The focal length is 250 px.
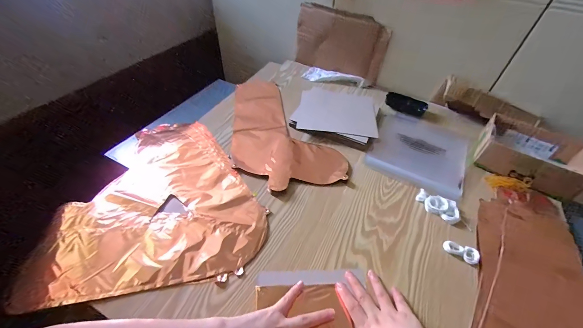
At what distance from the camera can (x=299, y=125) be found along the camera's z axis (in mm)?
618

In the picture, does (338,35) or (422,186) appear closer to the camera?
(422,186)

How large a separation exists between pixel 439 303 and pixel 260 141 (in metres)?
0.445

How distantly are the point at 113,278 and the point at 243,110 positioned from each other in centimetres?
46.8

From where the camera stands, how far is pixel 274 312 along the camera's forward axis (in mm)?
339

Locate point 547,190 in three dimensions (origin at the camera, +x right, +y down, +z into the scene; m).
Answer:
(0.511, 0.053, 0.507)

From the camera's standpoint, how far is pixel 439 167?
0.561 m

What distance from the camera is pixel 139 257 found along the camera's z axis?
1.295ft

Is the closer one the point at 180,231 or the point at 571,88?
the point at 180,231

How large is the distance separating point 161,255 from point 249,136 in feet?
1.017

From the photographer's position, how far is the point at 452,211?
0.472 metres

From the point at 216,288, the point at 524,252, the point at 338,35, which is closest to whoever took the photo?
the point at 216,288

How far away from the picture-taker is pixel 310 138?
2.034 feet

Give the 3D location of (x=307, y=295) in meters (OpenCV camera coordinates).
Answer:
(0.024, 0.194, 0.374)

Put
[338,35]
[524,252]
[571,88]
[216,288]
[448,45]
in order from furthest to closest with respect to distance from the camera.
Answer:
[338,35] > [448,45] > [571,88] > [524,252] > [216,288]

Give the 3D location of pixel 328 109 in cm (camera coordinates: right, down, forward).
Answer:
(9.8, -14.5, 67.1)

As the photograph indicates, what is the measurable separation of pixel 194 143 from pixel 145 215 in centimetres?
19.1

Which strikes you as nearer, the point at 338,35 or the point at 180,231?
the point at 180,231

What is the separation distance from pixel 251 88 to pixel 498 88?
66.9 cm

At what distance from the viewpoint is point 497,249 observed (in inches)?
16.97

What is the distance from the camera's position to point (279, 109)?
70.7 centimetres

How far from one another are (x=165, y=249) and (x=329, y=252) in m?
0.266

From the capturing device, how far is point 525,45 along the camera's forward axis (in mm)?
602
